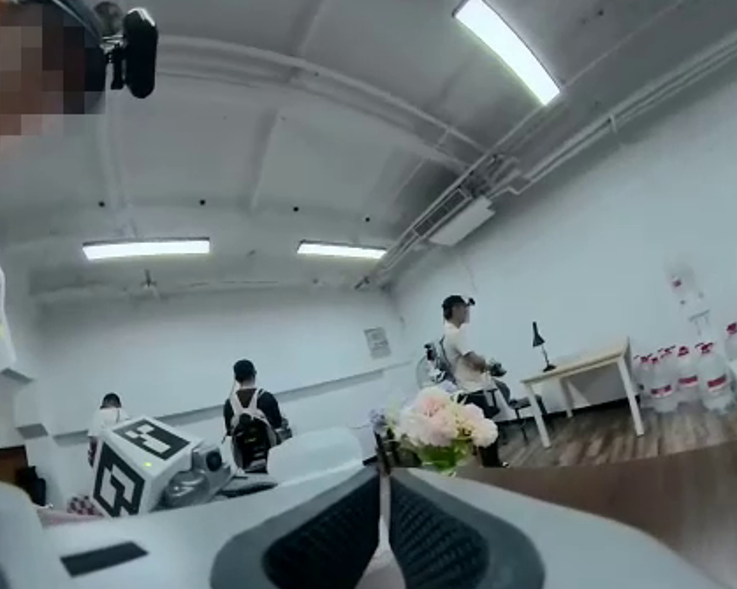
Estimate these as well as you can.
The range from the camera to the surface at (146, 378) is 8.7 feet.
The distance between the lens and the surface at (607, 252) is 7.1 feet.
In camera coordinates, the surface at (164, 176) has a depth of 7.0 feet.
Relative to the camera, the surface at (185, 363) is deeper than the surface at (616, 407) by 3.2 feet.
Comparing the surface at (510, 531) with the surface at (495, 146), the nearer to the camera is the surface at (510, 531).
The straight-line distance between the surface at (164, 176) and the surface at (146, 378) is 7.5 feet.
